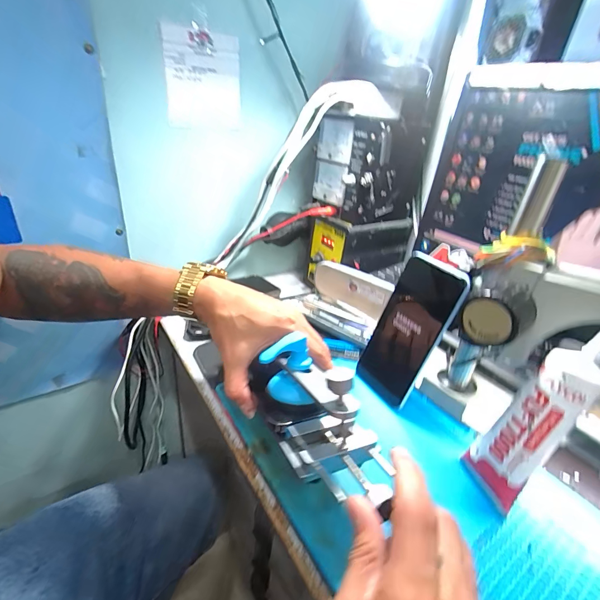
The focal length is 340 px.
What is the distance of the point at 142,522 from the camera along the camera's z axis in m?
0.445

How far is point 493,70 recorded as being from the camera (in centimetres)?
42.1

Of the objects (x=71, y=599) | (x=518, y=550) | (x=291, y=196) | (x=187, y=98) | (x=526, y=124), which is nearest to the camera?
(x=518, y=550)

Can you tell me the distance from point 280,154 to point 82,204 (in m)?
0.265

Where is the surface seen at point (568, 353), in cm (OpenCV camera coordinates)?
(20.8, 4.1, 26.1)

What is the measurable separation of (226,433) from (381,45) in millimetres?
592

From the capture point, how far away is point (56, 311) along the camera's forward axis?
1.139 feet

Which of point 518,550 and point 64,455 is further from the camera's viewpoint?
point 64,455

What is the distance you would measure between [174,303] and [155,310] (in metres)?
0.029

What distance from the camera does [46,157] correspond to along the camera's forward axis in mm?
398

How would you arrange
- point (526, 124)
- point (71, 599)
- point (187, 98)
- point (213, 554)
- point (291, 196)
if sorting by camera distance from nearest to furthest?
point (71, 599) < point (526, 124) < point (187, 98) < point (291, 196) < point (213, 554)

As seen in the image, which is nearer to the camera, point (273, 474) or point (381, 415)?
point (273, 474)

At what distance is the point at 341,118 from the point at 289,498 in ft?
1.558

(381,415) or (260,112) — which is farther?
(260,112)

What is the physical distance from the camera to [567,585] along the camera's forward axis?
9.75 inches

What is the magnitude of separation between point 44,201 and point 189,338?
0.801 ft

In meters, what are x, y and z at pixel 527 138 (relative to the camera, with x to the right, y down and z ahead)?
(0.272, -0.192, 0.402)

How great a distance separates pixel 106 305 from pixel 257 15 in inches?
15.90

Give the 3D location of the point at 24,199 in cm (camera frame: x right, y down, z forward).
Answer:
(-33.4, -12.1, 40.8)

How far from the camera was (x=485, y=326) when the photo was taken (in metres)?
0.284

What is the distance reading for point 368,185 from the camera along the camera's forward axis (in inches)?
19.43

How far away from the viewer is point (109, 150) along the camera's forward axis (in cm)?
41.5

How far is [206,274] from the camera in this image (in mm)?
340
